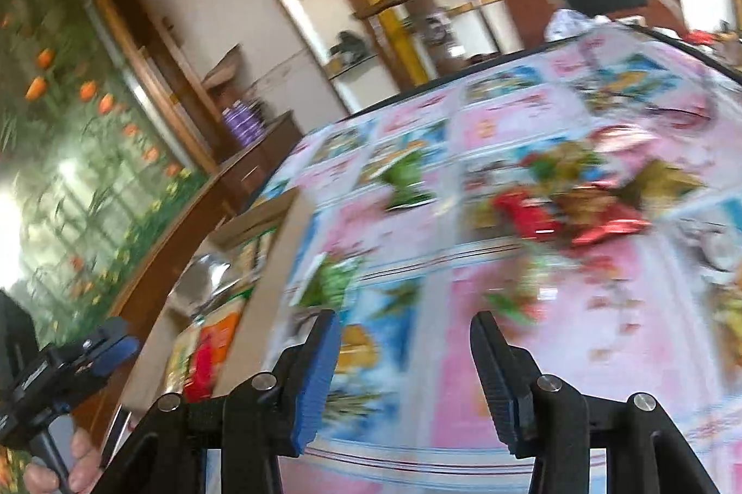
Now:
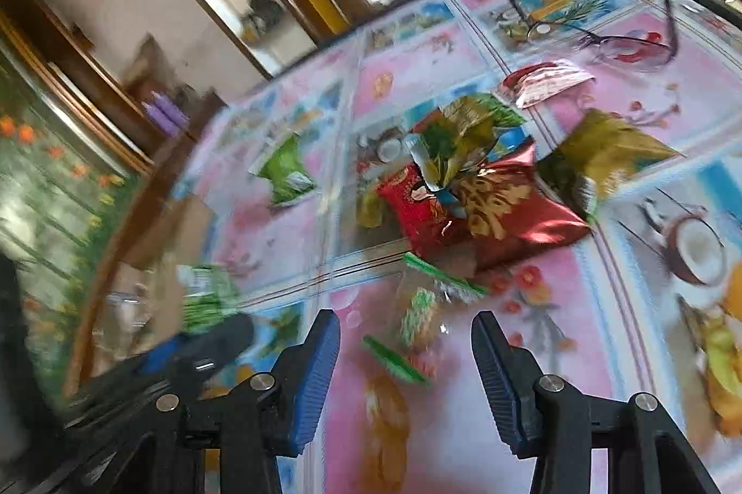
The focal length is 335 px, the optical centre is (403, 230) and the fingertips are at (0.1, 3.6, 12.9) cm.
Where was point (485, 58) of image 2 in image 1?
[571, 118]
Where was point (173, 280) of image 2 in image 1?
[277, 257]
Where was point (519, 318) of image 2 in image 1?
[600, 287]
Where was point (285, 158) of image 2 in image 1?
[405, 171]
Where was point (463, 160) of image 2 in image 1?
[561, 184]
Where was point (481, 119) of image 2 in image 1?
[576, 156]
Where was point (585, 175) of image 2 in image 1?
[645, 196]
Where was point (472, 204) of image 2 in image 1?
[573, 207]
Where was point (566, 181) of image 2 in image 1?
[632, 199]
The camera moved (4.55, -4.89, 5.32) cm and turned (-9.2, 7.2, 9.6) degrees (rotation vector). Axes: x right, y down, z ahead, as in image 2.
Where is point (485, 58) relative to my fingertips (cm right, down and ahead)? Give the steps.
Match in image 1: (571, 118)
Lens distortion: too large to triangulate
Depth by eye ≈ 24.8 cm
Right of the camera ≈ 6.9 cm
Down from the camera ≈ -14.5 cm
Offset = (right, down, depth) - fingertips = (6.9, -14.5, 24.8) - (0.1, 3.6, 12.9) = (6.8, -18.1, 11.9) cm
Is that point where the fingertips would close? no
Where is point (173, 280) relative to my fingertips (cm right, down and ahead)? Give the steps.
Match in image 1: (277, 257)
Lens distortion: too large to triangulate
Depth by eye ≈ 24.6 cm
Right of the camera ≈ -20.7 cm
Down from the camera ≈ 4.5 cm
Offset = (right, down, depth) - fingertips = (-20.7, 4.5, 24.6) - (0.1, 3.6, 12.9) = (-20.8, 0.9, 11.7) cm
Is that point where the fingertips would close? no
